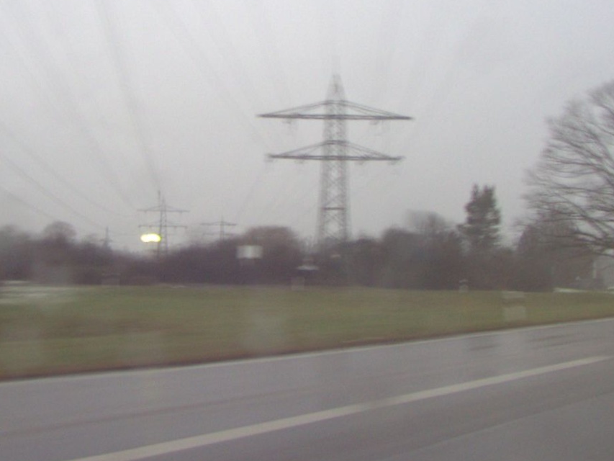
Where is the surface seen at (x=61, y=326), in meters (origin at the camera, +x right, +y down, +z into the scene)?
(-11.34, 4.26, 31.58)

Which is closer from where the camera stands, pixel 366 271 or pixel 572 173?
pixel 572 173

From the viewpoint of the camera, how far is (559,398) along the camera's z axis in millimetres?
9098

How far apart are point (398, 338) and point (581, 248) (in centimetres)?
4805

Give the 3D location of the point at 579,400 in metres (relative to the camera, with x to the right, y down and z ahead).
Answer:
(3.11, 1.92, 9.00)

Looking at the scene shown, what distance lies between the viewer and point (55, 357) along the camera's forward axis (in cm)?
1247

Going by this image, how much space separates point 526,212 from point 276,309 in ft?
93.8

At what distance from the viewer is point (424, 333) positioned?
60.8 ft

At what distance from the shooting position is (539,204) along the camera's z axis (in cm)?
5525

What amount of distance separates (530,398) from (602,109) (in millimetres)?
48387

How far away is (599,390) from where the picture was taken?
9.98 m

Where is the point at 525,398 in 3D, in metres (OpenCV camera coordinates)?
(2.59, 1.98, 9.26)

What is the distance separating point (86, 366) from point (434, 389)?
5.41 m

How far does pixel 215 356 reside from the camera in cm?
1297

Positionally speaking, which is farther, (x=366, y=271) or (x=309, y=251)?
(x=366, y=271)

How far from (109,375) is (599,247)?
5573 cm

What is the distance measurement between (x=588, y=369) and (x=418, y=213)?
8556 millimetres

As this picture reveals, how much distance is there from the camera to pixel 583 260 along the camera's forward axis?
2166 inches

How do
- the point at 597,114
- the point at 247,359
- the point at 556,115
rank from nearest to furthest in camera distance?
the point at 247,359 < the point at 597,114 < the point at 556,115

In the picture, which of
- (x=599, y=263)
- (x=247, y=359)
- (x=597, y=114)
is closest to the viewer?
(x=247, y=359)

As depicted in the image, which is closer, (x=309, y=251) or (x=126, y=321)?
(x=126, y=321)

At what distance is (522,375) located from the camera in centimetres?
1134

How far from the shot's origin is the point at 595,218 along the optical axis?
51357 millimetres
